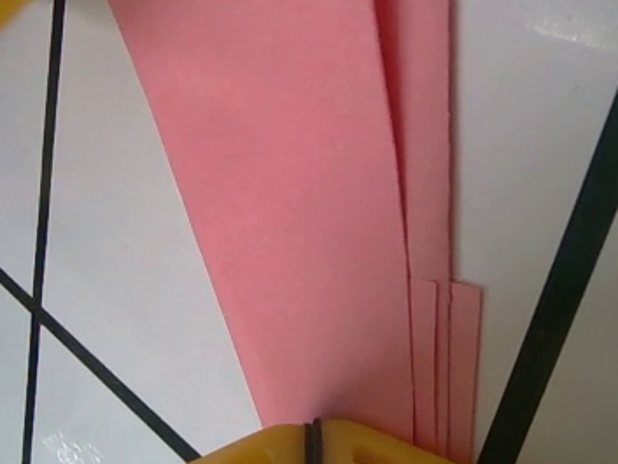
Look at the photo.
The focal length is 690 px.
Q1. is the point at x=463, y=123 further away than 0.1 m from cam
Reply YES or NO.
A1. NO

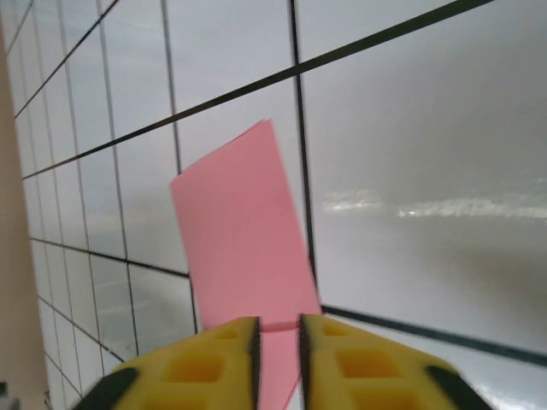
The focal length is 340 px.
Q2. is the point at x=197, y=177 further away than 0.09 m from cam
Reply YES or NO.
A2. YES

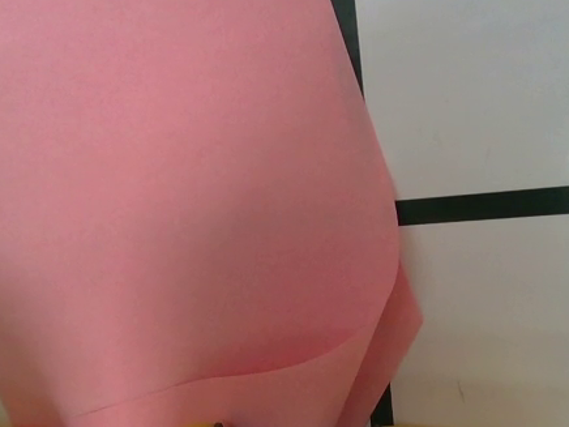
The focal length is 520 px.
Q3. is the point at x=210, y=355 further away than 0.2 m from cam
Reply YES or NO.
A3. NO

